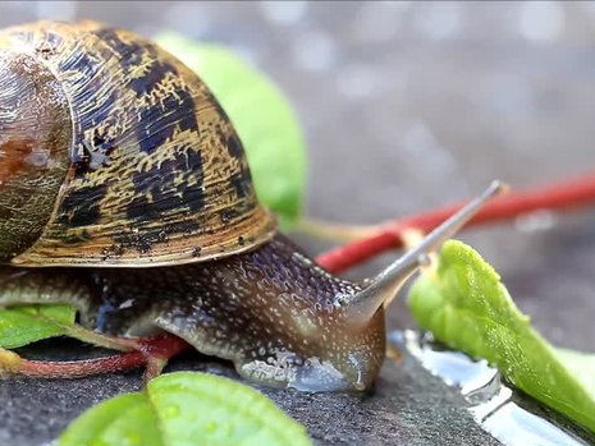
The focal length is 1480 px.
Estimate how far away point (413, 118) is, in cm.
21.2
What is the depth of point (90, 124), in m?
0.129
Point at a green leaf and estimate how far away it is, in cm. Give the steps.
Pixel: (252, 122)
Endpoints: (170, 32), (301, 208)
Size in the image = √((301 - 170)² + (208 - 32)²) = 219 px
Real size ≈ 2.4 cm
Depth = focal length · real size / size in the image = 1480 · 2.4 / 219 = 16.2 cm
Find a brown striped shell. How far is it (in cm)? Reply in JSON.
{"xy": [88, 152], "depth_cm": 12.9}
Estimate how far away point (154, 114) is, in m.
0.130
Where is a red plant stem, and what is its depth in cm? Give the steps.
Pixel: (113, 363)
Endpoints: (13, 372), (188, 346)
Size in the image = √((188 - 13)² + (372 - 346)²) = 177 px
Real size ≈ 1.5 cm
Depth = focal length · real size / size in the image = 1480 · 1.5 / 177 = 12.5 cm
